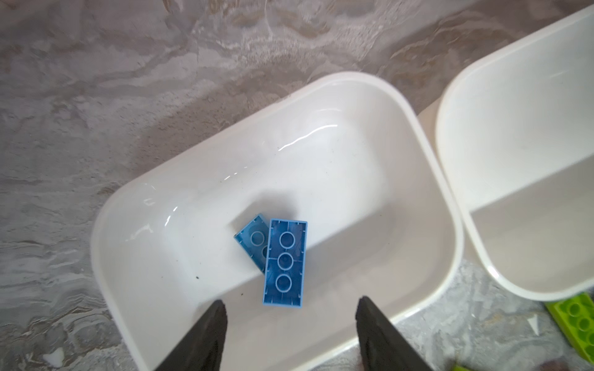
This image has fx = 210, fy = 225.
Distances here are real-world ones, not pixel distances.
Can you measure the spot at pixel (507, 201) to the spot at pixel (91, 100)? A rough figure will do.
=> About 42 centimetres
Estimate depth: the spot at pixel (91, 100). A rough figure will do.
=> About 20 centimetres
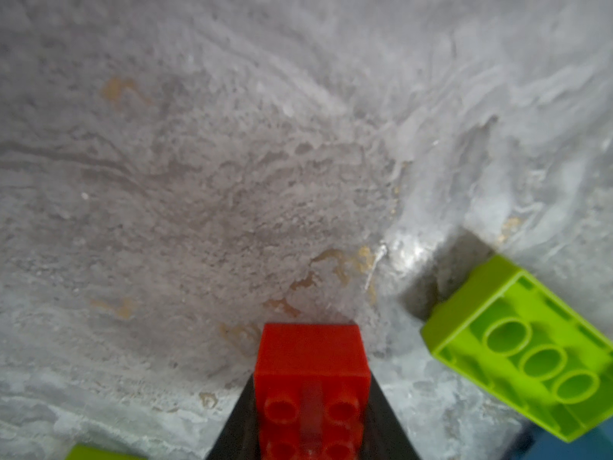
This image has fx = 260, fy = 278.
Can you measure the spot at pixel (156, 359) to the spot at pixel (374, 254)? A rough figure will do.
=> About 8 centimetres
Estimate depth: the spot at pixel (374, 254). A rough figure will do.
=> About 7 centimetres
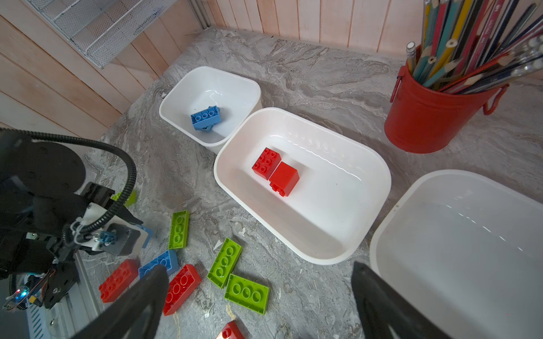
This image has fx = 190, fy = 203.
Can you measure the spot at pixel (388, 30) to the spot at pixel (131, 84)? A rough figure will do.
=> About 75 centimetres
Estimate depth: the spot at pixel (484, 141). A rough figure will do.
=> About 28 centimetres
